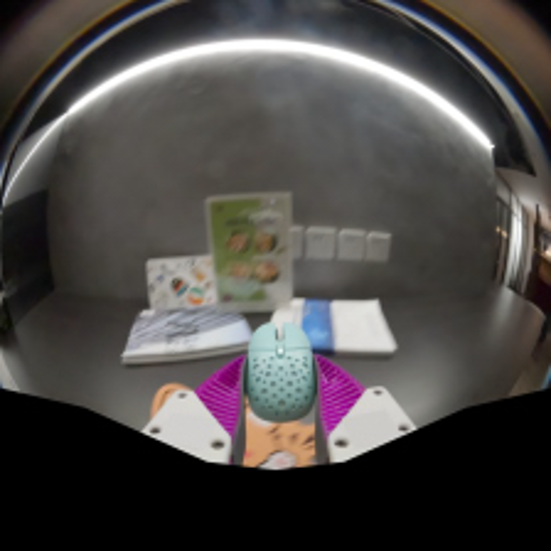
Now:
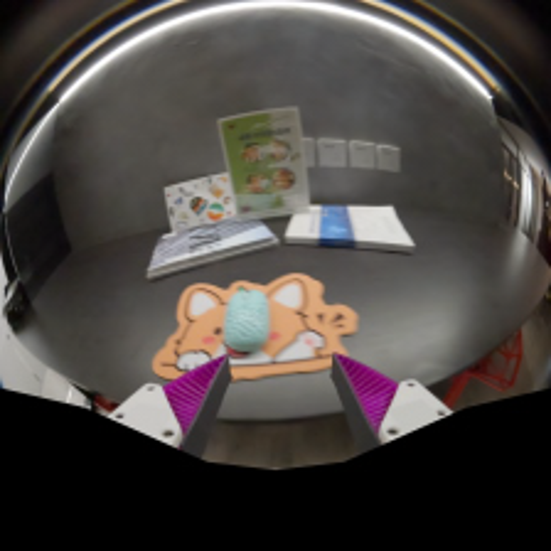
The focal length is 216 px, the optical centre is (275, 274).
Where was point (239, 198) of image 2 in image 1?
[221, 287]
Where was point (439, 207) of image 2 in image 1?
[425, 291]
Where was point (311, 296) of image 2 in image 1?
hidden
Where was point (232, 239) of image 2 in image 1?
[209, 335]
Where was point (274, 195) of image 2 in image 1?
[257, 287]
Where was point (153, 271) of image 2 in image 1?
[128, 358]
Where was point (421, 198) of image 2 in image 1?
[408, 284]
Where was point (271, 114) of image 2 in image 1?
[262, 199]
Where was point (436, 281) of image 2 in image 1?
[415, 387]
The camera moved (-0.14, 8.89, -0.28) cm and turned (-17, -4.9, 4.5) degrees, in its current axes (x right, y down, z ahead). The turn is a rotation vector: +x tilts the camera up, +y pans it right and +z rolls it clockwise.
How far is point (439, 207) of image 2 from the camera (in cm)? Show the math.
In image 1: (425, 291)
Lens distortion: too large to triangulate
Depth by eye: about 66.0 cm
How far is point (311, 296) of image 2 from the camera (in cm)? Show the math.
In image 1: hidden, so can't triangulate
Depth by eye: about 33.4 cm
